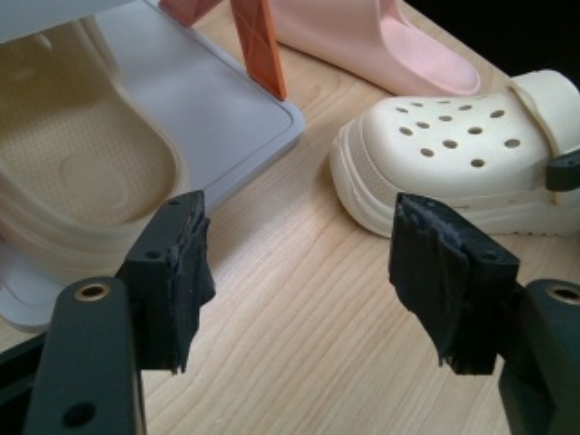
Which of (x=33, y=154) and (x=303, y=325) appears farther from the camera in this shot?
(x=303, y=325)

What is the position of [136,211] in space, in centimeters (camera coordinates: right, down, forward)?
(-7.6, -0.3, 18.9)

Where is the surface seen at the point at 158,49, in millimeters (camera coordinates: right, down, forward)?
(-106, -135, 308)

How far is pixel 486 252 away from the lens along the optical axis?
0.077 m

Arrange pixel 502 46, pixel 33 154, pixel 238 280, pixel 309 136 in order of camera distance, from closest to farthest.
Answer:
pixel 33 154 → pixel 238 280 → pixel 309 136 → pixel 502 46

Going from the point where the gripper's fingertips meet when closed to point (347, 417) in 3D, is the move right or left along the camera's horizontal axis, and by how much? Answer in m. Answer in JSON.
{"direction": "right", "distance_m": 0.029}

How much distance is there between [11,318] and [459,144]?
272mm

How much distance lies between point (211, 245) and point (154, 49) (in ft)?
0.575

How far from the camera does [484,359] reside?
0.266 feet

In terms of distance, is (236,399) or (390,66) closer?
(236,399)

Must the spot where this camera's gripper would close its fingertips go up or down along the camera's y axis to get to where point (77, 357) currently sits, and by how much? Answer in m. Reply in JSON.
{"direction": "down", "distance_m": 0.018}

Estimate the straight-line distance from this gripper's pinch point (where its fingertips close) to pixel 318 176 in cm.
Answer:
19.3

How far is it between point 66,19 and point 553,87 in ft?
0.927

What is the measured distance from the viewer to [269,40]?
29.0cm

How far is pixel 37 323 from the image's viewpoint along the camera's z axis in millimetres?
177

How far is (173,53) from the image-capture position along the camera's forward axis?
31.0cm

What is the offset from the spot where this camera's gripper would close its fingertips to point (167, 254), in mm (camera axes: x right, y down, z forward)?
(-25, 5, -37)

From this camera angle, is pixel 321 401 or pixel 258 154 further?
pixel 258 154

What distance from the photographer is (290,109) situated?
0.314 meters

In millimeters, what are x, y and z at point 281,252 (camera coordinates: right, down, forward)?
(-6, 23, 255)

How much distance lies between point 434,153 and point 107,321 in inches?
9.20

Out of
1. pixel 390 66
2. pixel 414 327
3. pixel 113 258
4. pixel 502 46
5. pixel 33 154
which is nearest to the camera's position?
pixel 113 258

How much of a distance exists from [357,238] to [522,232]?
0.152 meters

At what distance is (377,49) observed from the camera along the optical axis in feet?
1.202

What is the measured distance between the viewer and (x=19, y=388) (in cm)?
5.9

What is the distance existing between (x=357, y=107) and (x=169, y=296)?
323mm

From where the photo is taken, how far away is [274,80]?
1.010ft
